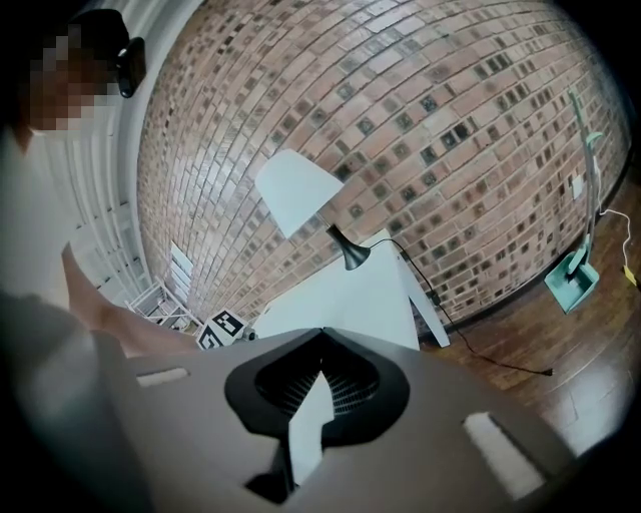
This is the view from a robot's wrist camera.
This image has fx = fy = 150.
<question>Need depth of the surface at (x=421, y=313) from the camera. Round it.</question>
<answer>0.55 meters</answer>
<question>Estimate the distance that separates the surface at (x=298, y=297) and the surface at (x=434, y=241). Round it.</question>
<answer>0.55 meters</answer>
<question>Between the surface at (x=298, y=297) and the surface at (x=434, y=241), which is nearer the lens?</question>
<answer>The surface at (x=434, y=241)</answer>
